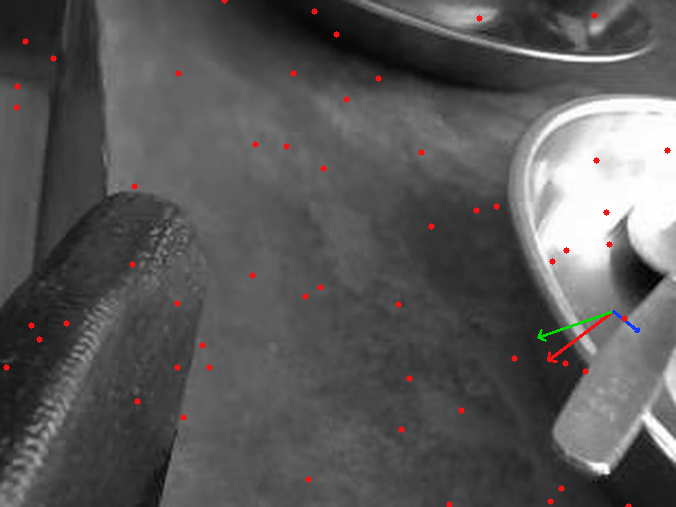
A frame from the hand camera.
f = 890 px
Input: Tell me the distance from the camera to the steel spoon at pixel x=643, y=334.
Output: 15.3 cm.
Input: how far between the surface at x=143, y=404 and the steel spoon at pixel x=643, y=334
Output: 10.1 cm.
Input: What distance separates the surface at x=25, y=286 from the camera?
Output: 7.8 cm.
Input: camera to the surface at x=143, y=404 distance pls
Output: 8.0 cm.
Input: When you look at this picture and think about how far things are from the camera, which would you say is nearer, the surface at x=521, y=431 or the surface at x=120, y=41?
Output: The surface at x=521, y=431.
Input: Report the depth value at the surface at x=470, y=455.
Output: 16.9 cm.
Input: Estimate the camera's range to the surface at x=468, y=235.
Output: 22.7 cm.
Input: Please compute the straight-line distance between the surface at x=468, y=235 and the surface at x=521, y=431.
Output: 6.3 cm.
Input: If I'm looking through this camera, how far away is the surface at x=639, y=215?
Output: 23.9 cm.
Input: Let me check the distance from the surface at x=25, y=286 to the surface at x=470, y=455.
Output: 11.1 cm.
